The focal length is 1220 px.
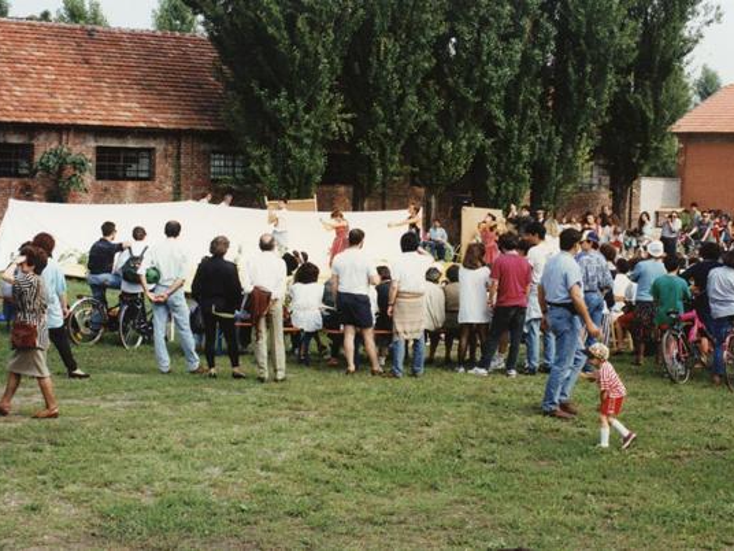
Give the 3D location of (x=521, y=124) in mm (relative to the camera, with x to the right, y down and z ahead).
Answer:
(4426, -4348, 35150)

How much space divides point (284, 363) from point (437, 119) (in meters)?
20.5

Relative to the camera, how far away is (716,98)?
182 feet

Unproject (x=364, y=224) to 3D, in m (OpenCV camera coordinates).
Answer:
(-0.05, -1.13, 26.83)

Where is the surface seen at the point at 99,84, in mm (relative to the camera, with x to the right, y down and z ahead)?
(-7501, -5352, 34208)

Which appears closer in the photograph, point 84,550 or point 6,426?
point 84,550

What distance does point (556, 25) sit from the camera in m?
36.1

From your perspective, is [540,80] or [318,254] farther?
[540,80]

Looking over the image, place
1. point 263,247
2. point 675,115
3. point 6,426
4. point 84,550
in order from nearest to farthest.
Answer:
point 84,550
point 6,426
point 263,247
point 675,115

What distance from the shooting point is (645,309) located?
16427 mm

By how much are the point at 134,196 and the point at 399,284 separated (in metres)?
20.4

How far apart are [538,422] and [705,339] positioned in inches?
165

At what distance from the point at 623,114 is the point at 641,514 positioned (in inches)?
1212

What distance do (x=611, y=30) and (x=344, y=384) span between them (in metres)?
23.8

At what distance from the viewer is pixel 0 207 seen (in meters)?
31.9

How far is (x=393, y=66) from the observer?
106 ft

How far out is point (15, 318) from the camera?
11677 mm

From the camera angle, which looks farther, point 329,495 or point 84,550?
point 329,495

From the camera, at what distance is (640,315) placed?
652 inches

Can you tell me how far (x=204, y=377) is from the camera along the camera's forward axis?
48.2ft

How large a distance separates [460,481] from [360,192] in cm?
2492

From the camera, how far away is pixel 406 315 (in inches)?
585

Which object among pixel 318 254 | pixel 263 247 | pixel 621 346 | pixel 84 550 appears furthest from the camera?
pixel 318 254
